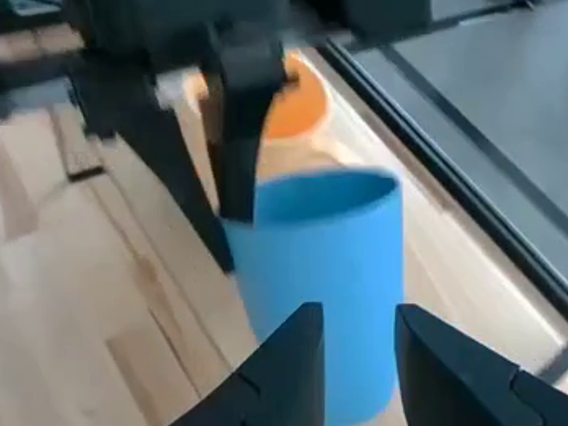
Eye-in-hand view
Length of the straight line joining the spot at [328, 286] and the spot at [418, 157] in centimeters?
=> 48 centimetres
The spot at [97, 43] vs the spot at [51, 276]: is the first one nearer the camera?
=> yes
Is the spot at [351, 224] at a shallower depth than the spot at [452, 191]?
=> yes
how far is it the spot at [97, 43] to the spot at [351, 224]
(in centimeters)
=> 10 centimetres
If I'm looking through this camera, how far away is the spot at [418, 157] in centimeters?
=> 64 centimetres
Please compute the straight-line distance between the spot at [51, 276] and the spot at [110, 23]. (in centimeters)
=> 37 centimetres
